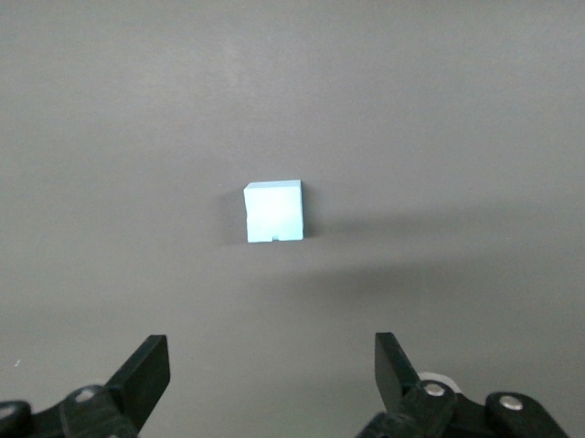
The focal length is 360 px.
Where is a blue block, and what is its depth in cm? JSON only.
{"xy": [272, 201], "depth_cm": 37.0}
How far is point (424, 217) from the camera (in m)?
0.437
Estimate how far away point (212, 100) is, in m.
0.411
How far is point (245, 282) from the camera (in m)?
0.459
